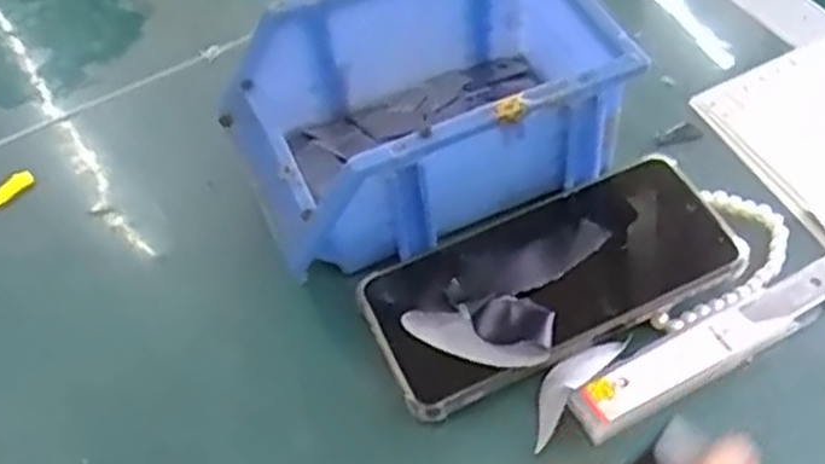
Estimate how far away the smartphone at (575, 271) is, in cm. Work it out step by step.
Opposite edges: (385, 360), (705, 203)
True span across the view: about 16.1 cm
Span in pixels = sqrt((705 - 385)^2 + (360 - 203)^2) = 356 px
Focal length: about 870 px
Depth = focal length * true span / span in pixels = 870 * 16.1 / 356 = 39.3 cm
